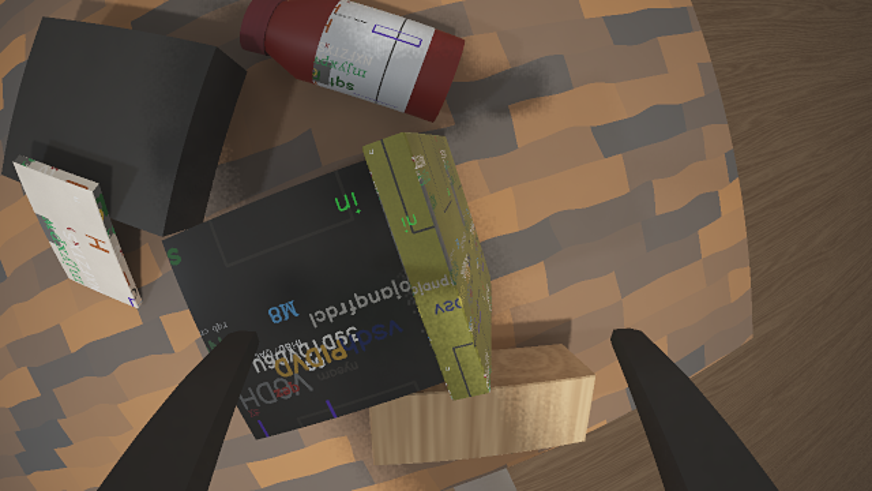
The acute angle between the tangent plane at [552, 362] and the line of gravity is 0°.
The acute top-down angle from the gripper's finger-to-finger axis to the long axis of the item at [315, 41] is 19°.
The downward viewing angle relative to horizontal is 78°.
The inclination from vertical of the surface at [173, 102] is 90°.
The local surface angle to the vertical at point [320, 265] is 90°.
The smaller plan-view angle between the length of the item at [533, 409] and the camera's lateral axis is 0°.
